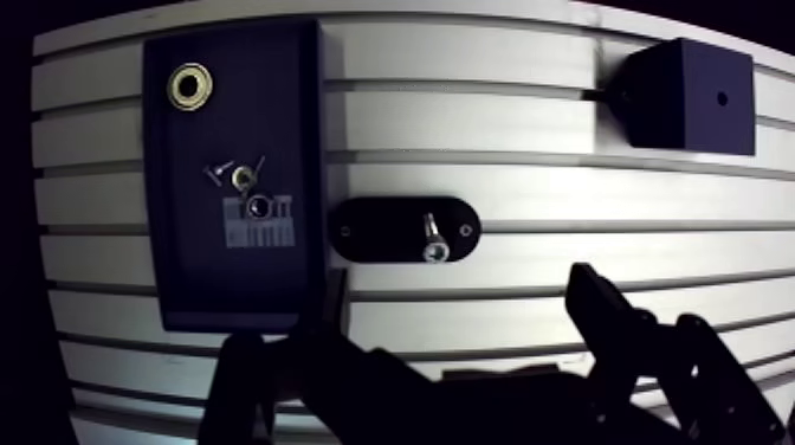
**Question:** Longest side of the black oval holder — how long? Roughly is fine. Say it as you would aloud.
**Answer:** eleven centimetres

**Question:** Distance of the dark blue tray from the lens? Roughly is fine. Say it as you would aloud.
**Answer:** thirty centimetres

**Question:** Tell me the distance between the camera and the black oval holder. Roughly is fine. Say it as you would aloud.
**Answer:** thirty-one centimetres

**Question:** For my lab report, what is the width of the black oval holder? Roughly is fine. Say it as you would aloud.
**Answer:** five centimetres

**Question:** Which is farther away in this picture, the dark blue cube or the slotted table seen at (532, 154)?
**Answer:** the slotted table

